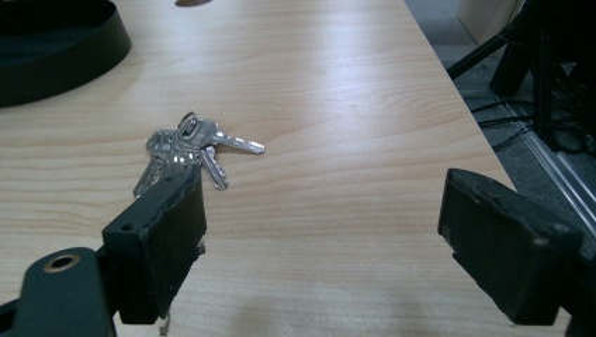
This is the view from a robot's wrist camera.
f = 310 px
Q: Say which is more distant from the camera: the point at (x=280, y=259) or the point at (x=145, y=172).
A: The point at (x=145, y=172)
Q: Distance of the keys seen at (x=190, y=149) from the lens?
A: Around 0.177m
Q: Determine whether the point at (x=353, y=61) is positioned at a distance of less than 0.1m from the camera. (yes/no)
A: No
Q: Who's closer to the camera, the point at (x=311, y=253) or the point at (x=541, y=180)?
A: The point at (x=311, y=253)
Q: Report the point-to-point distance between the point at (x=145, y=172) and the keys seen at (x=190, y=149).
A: Around 0.027m
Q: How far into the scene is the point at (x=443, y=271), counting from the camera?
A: Around 0.121m
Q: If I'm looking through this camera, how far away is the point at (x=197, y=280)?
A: Around 0.125m
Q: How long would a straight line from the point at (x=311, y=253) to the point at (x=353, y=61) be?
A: Around 0.174m
